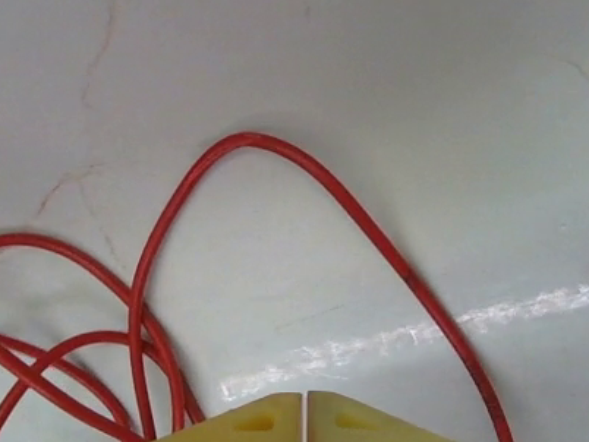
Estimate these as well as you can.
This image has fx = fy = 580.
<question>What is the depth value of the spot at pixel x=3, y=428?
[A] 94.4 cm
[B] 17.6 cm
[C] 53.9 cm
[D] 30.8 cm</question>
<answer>B</answer>
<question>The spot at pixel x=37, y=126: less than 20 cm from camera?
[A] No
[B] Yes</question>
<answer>B</answer>
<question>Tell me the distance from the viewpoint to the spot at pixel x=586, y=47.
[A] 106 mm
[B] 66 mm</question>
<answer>A</answer>
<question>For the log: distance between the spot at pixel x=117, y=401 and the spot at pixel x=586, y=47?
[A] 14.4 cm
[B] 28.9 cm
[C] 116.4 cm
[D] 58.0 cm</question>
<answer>A</answer>
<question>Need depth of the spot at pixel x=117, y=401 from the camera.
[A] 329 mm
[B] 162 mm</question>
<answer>B</answer>
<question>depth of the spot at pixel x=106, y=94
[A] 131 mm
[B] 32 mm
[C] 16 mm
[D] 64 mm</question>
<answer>A</answer>
